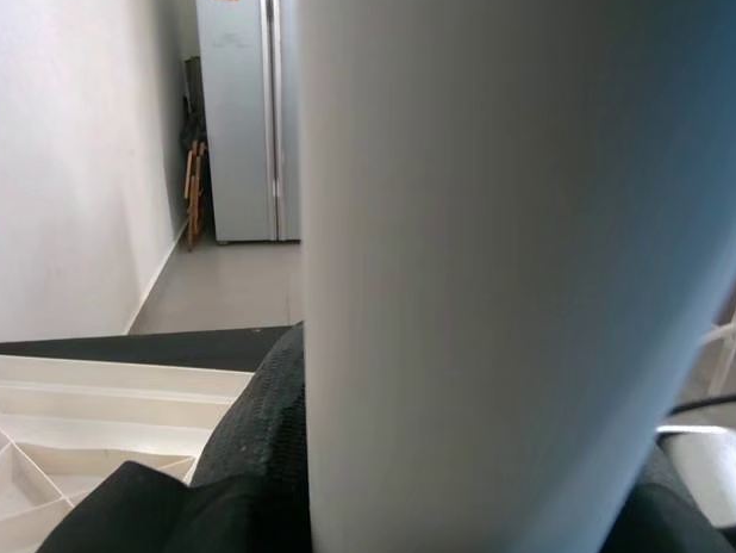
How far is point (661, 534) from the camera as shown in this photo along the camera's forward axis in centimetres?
6.1

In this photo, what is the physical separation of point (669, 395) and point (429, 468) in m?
0.029

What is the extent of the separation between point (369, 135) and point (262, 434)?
0.154 ft

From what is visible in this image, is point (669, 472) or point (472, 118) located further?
point (669, 472)

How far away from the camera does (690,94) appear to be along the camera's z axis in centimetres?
3.9

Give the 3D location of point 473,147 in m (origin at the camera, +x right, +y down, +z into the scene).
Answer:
(0.010, -0.012, 0.044)

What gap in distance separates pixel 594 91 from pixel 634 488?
0.053 m

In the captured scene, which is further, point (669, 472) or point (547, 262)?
point (669, 472)

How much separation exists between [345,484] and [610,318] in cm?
3.8

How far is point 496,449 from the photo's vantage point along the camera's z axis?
0.181 feet

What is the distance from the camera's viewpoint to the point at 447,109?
44 millimetres

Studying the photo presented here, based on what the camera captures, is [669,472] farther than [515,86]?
Yes

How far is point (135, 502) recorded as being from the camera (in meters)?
0.064

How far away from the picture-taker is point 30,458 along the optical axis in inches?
15.25

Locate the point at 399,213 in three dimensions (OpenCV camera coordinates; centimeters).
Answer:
(0.3, -0.6, 4.8)

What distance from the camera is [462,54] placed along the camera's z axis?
0.042 meters

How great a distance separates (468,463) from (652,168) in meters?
0.037

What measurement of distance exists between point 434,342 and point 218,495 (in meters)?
0.039

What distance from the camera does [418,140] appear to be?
0.045 metres

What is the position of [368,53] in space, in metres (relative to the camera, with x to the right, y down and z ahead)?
(0.000, -0.021, 0.045)

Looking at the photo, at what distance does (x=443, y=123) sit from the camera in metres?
0.044
